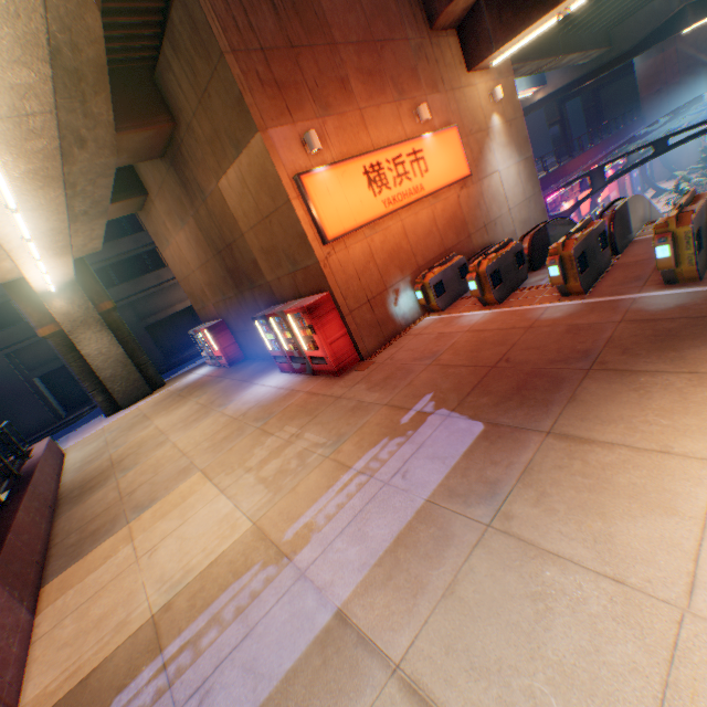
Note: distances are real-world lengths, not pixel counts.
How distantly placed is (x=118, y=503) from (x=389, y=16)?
1448cm

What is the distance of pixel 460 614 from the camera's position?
117 inches

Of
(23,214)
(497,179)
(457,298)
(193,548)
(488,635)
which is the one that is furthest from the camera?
(497,179)

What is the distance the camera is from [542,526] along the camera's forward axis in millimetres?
3352

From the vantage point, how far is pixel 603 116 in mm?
55625

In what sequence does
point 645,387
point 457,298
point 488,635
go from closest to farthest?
point 488,635
point 645,387
point 457,298

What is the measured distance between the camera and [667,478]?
3.26 meters

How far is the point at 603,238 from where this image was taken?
320 inches

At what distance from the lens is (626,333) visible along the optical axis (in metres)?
5.58

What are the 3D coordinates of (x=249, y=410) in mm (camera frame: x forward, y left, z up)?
(9742, 2877, -1568)

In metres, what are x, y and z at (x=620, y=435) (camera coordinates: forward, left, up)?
(3.90, -2.95, -0.91)

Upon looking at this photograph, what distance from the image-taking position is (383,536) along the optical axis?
13.2 feet

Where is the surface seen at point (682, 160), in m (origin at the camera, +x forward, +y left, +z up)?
(38.12, -35.44, 20.79)

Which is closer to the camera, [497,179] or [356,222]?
[356,222]

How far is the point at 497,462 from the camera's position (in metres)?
4.30

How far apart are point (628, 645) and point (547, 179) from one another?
95.8ft

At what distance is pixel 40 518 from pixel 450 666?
940cm

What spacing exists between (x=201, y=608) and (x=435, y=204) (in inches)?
446

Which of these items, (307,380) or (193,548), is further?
(307,380)

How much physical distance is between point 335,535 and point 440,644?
5.80 feet

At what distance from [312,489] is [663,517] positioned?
13.4ft

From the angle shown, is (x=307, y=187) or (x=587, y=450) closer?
(x=587, y=450)

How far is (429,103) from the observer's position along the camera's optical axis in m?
11.0
